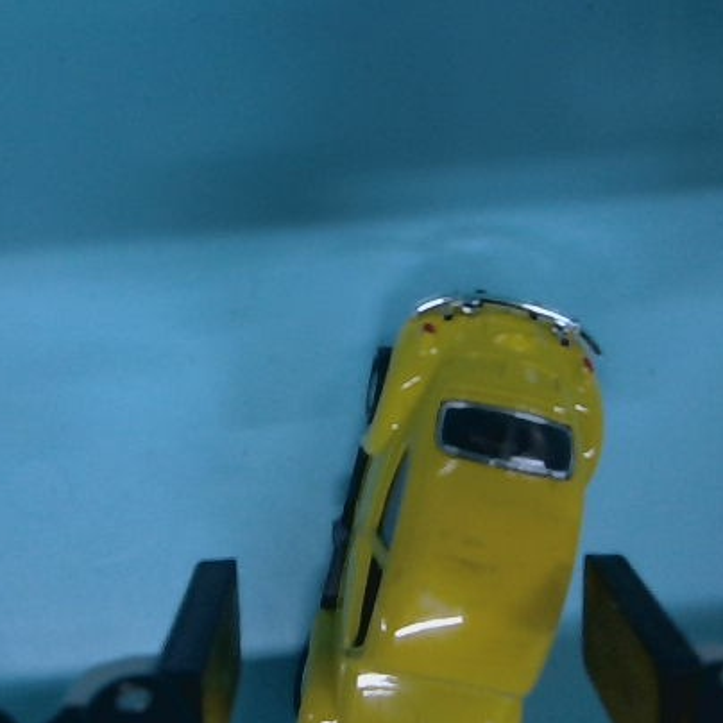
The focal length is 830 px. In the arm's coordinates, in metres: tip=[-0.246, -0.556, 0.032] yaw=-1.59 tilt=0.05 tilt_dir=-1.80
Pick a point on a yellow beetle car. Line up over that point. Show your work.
Yellow beetle car: at (457, 528)
Where the gripper would land: (410, 602)
Error right in the picture ≈ 0.008 m
Error up in the picture ≈ 0.017 m
Picture right, in the arm's axes = (cos(yaw), sin(yaw)) = (cos(-1.59), sin(-1.59)) = (-0.019, -1.000)
Picture up, in the arm's axes = (-sin(yaw), cos(yaw)) = (1.000, -0.019)
Move = error right · picture right + error up · picture up = 0.008 · (-0.019, -1.000) + 0.017 · (1.000, -0.019) = (0.017, -0.008) m
New position = tip + move = (-0.246, -0.556) + (0.017, -0.008) = (-0.229, -0.564) m
Length of the move = √(0.017² + (-0.008)²) = 0.019 m
Already lined up (within 0.02 m)? 0.019 < 0.02, so yes
